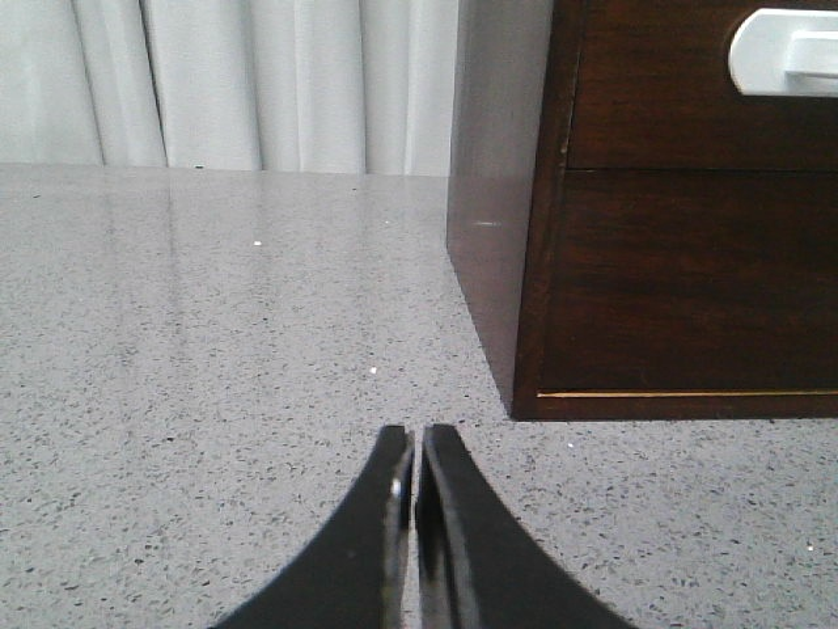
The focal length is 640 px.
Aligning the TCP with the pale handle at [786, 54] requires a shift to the right.
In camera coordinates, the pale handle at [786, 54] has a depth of 0.233 m.
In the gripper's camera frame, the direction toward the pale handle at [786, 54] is up.
